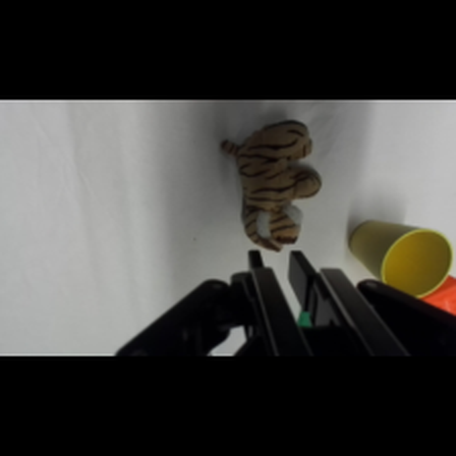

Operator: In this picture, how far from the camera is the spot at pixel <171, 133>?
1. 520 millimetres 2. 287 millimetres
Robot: 2. 287 millimetres
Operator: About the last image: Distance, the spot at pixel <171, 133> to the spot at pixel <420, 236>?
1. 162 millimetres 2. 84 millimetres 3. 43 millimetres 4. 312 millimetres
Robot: 4. 312 millimetres
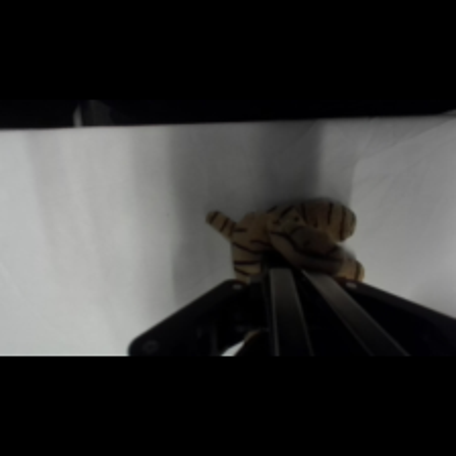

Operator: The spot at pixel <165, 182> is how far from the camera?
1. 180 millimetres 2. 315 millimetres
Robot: 1. 180 millimetres
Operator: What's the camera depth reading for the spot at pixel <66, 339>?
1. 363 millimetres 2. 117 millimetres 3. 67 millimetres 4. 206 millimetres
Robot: 4. 206 millimetres
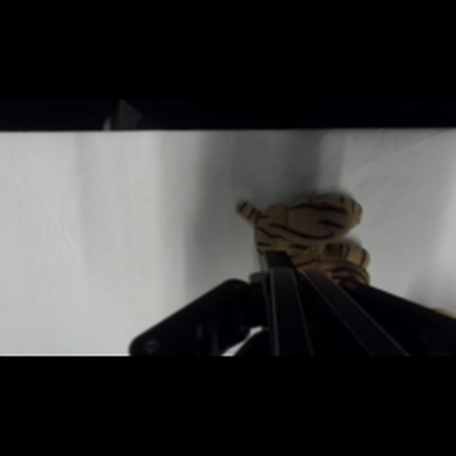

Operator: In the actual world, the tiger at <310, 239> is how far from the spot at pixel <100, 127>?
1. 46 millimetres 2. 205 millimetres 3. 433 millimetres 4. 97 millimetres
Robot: 2. 205 millimetres
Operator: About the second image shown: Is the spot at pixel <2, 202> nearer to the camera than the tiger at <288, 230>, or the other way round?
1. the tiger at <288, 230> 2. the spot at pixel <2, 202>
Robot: 1. the tiger at <288, 230>
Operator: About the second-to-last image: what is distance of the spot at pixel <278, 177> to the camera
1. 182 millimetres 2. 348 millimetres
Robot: 1. 182 millimetres
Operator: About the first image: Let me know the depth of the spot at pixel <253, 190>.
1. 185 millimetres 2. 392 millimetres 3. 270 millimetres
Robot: 3. 270 millimetres
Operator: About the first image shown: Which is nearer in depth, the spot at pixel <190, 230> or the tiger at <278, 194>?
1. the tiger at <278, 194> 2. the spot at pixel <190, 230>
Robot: 1. the tiger at <278, 194>
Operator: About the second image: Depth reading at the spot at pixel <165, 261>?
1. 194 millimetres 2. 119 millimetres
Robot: 1. 194 millimetres
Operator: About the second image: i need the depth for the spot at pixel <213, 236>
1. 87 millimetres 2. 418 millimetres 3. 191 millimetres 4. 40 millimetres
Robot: 3. 191 millimetres
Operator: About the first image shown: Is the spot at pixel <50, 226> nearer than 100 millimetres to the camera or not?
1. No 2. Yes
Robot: 1. No
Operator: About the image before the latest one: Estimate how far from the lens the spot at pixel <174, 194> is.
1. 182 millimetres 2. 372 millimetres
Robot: 1. 182 millimetres
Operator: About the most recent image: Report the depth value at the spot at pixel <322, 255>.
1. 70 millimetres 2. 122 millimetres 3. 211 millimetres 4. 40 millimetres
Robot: 3. 211 millimetres
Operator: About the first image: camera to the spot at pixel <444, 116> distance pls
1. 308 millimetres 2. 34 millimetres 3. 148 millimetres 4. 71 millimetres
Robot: 1. 308 millimetres
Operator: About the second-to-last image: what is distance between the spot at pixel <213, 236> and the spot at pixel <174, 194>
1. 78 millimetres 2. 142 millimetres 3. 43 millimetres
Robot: 3. 43 millimetres
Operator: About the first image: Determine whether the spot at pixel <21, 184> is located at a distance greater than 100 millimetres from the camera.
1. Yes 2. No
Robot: 1. Yes
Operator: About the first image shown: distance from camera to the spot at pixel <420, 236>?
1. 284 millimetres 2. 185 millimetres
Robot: 1. 284 millimetres
